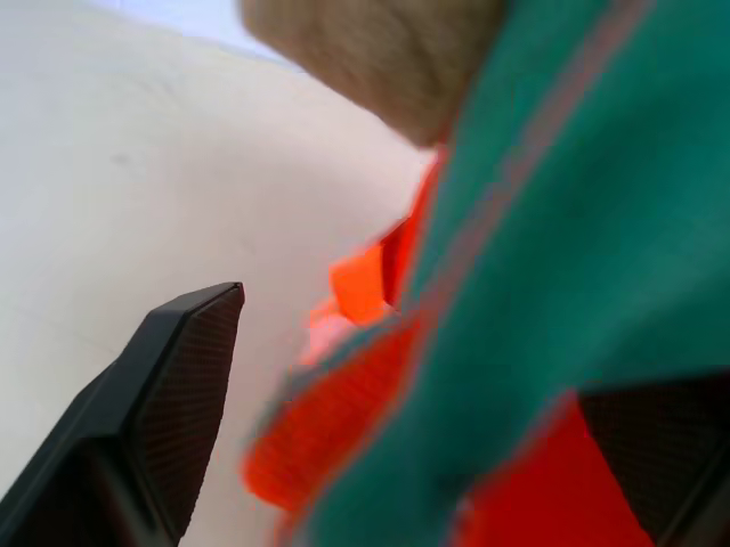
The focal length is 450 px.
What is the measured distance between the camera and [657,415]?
0.067 metres

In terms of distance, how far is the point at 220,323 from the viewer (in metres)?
0.088

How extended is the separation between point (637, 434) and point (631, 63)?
56 mm

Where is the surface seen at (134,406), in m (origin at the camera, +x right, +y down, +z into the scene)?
(-0.030, 0.018, 0.059)

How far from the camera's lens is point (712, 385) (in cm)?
6.1

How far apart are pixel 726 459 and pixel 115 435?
0.078 meters

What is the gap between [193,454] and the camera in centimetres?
7.4

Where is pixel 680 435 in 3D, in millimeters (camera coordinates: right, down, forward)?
(46, 23, 63)

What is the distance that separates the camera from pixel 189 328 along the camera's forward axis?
0.072m

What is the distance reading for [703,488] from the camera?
2.38 inches

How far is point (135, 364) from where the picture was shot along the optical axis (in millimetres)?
66

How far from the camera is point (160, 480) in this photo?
0.210 feet

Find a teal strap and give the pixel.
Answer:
(546, 227)
